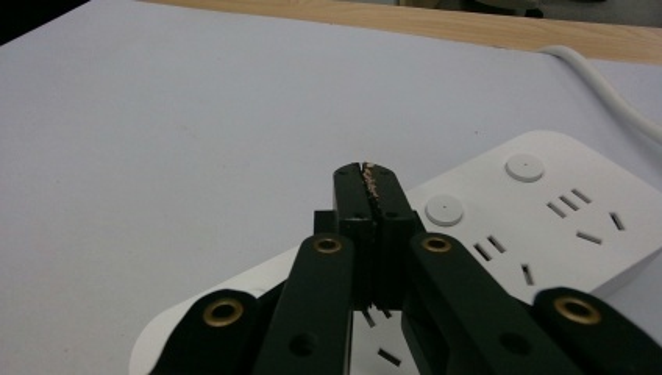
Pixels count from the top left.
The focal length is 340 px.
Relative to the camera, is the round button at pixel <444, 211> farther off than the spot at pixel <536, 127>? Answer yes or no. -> no
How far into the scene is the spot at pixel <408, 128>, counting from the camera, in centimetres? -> about 23.0 centimetres
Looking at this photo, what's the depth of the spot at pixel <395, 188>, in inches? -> about 3.8 inches
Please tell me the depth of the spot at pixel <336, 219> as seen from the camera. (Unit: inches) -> about 3.4 inches
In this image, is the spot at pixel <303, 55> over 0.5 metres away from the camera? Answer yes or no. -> no
